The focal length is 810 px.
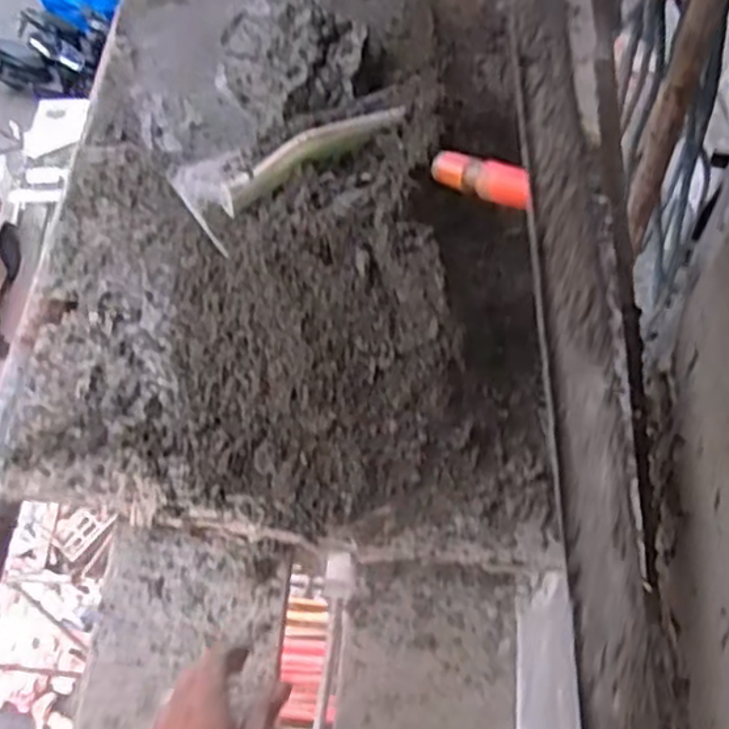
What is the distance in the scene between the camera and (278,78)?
948mm

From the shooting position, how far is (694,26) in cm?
125.6

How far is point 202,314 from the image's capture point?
80.3cm

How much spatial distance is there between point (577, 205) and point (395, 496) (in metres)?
0.303

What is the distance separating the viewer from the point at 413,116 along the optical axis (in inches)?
35.51

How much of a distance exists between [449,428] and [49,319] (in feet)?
1.337

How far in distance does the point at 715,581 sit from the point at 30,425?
2.095 feet

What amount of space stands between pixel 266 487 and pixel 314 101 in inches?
18.11

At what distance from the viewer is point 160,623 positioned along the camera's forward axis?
2.131ft

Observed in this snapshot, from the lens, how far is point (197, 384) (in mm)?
765

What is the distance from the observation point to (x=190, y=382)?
769 millimetres

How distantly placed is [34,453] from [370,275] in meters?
0.333

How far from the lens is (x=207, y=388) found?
2.499 feet

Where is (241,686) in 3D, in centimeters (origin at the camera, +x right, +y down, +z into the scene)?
(-10.0, 26.5, 63.1)

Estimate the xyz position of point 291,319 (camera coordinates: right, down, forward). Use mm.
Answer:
(-63, -33, 751)

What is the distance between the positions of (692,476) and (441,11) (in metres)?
0.672

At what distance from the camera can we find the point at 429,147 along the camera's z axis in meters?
0.864

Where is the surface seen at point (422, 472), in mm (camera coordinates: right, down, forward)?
(53, 102, 721)
